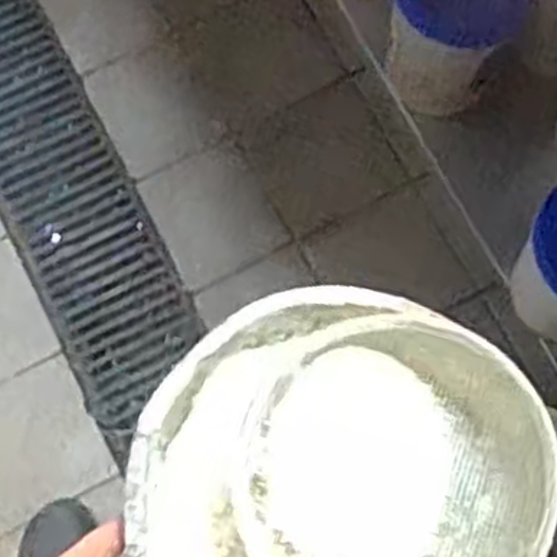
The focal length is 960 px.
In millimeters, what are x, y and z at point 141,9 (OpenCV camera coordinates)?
(-228, -451, 1640)

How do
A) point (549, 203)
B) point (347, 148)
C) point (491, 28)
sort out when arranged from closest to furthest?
1. point (549, 203)
2. point (491, 28)
3. point (347, 148)

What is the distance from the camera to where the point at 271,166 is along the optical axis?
153.3 centimetres

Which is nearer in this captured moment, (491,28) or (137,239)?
(491,28)

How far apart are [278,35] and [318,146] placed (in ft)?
0.638

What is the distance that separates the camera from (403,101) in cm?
130.5

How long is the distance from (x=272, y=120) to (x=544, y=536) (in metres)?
1.097

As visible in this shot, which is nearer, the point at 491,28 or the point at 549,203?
the point at 549,203

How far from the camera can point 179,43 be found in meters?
1.611

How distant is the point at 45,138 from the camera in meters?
1.606

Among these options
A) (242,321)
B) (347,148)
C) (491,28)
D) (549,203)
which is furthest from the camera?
(347,148)

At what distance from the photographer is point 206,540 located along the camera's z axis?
2.020ft

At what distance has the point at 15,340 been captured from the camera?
1.505 meters

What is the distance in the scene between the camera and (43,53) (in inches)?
64.85

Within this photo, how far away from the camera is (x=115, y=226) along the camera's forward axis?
1564mm

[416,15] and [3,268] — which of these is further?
[3,268]

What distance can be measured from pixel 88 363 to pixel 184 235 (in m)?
0.251

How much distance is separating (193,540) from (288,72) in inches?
41.82

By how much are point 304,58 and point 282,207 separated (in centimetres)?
24.3

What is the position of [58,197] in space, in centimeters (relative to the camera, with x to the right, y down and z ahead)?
(-35.5, -13.0, 158.3)

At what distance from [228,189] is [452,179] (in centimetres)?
38.3

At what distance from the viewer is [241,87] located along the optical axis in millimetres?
1570

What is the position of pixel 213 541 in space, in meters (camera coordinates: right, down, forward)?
(-0.042, 0.172, 0.627)
